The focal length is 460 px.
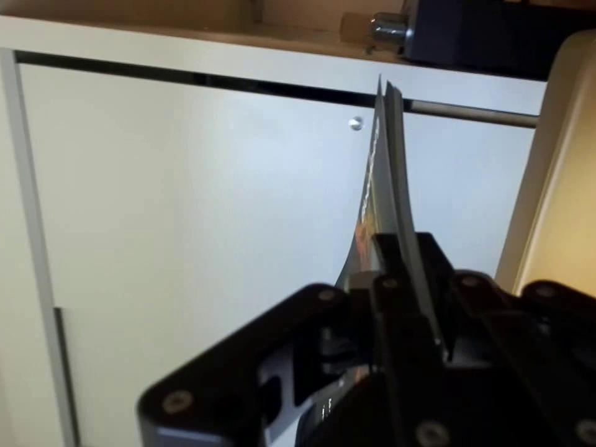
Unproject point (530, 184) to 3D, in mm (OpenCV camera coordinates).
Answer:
(357, -61, 679)

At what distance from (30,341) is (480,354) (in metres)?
2.959

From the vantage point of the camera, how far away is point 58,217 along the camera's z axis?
231.6 cm

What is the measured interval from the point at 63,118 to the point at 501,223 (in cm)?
198.6

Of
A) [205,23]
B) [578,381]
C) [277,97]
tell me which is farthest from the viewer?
[205,23]

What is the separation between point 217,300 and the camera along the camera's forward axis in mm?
2285

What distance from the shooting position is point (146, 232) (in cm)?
223.5

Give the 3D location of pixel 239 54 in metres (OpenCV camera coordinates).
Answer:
(-0.235, -0.684, 1.864)

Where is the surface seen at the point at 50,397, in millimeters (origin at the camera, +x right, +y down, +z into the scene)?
(-1407, 995, 2692)

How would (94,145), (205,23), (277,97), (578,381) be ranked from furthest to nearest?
(205,23)
(94,145)
(277,97)
(578,381)

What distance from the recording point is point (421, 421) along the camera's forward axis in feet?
0.233

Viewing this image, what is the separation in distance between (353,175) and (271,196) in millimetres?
380

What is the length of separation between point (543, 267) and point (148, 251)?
194.2 cm

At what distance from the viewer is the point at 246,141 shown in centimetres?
199.2

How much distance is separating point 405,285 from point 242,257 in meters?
2.070

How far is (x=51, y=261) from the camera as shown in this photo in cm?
242.2

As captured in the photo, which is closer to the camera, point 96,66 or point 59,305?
point 96,66

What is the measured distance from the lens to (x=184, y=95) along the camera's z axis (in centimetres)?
199.2

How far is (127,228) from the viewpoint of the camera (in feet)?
7.388

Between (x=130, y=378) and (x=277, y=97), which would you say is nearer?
(x=277, y=97)

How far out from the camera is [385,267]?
0.466 ft

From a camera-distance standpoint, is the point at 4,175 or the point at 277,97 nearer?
the point at 277,97

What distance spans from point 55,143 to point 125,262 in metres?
0.639
